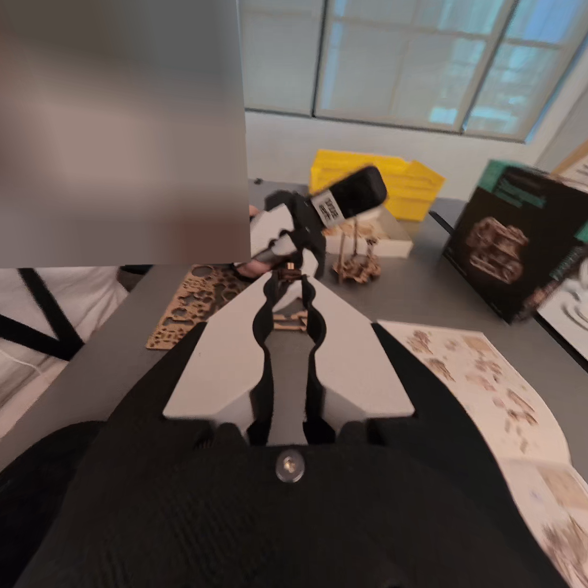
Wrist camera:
The instruction sheet near (x=461, y=375): more than 10 centimetres from the lens or not? -> Yes.
Distance of the punched sheet near (x=190, y=305) from the lens, in cm? Use a full sentence. -> The distance between the lens and the punched sheet near (x=190, y=305) is 32 centimetres.
Depth estimate for the half-built model near (x=354, y=264), please. (Unit: cm) Use a full sentence. -> The picture puts the half-built model near (x=354, y=264) at a depth of 40 centimetres.
In this picture, how far from the camera is pixel (x=411, y=299), in cm? Use a full sentence. -> From the look of it, pixel (x=411, y=299) is 37 centimetres from the camera.
Next: pixel (x=546, y=7) or the bench near (x=397, y=302), which is closer to the camera? Use a full sentence. -> Checking pixel (x=546, y=7) against the bench near (x=397, y=302), the one with less depth is the bench near (x=397, y=302).
